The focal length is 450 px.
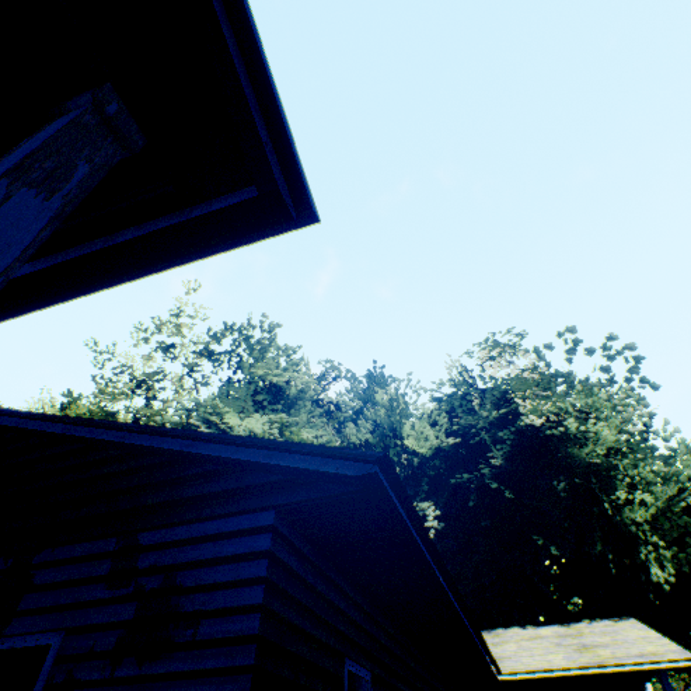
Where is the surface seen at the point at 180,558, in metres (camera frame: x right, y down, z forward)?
(-1.64, 2.14, 4.41)

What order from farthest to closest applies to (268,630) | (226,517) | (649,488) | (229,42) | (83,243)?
(649,488) → (226,517) → (268,630) → (83,243) → (229,42)

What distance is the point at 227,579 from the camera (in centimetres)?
406

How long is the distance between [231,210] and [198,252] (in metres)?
0.38

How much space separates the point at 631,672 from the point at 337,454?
1188cm

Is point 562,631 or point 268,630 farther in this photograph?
point 562,631

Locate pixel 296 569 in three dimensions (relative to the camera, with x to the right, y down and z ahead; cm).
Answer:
(-50, 235, 452)

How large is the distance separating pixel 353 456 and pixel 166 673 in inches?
94.4

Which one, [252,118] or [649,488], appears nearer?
[252,118]

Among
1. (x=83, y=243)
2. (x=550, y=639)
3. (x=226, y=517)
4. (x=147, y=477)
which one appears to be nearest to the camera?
(x=83, y=243)

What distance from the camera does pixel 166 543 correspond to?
461 centimetres

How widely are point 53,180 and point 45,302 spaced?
1.38 metres

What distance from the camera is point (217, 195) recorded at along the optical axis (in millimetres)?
2295

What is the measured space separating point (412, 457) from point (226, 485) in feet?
54.6

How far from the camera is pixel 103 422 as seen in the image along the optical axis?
5.45m

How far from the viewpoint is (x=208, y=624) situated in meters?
3.82

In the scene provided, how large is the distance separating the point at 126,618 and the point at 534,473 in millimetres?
19208

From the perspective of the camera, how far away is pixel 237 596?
12.8 ft

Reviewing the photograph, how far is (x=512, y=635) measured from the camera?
13.9m

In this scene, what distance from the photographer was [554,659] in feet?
34.1

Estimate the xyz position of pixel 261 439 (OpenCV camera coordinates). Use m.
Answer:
(-0.80, 0.93, 4.33)

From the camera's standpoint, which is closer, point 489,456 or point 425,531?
point 425,531

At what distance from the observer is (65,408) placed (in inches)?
1300
